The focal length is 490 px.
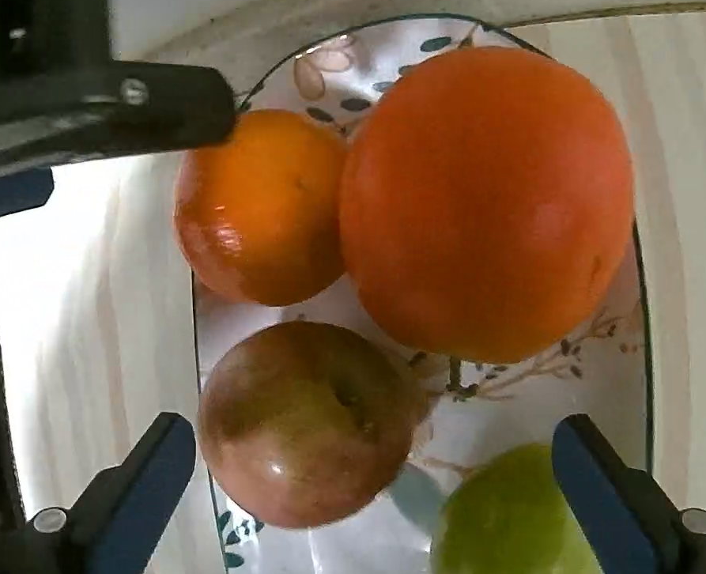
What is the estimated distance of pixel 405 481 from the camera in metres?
0.166

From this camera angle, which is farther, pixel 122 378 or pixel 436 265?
pixel 122 378

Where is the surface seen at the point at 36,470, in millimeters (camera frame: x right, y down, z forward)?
(-222, 128, 272)

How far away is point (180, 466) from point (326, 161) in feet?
0.305

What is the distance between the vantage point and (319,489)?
0.118 m

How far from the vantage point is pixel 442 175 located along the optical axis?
9.6 centimetres

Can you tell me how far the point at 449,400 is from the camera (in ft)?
0.533

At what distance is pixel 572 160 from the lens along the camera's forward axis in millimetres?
90

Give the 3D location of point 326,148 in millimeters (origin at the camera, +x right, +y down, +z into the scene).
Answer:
(-8, -42, 143)

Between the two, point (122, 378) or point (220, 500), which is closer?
point (220, 500)

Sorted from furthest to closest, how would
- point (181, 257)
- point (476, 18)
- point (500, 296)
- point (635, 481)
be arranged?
point (181, 257) > point (476, 18) > point (500, 296) > point (635, 481)

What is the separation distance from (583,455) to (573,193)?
0.054 metres

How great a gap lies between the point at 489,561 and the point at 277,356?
0.252ft

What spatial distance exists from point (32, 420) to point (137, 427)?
0.384ft

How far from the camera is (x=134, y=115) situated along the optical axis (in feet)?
0.236

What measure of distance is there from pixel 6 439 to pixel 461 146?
1.224ft

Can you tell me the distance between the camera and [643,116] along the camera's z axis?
146mm

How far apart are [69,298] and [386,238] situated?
0.229 metres

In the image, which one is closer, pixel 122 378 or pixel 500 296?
pixel 500 296

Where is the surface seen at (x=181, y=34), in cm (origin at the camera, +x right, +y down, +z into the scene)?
(-7.2, -10.4, 17.3)

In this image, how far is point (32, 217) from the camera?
0.908 feet

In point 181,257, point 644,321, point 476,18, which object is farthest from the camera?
point 181,257

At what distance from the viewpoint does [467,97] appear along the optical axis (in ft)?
0.307
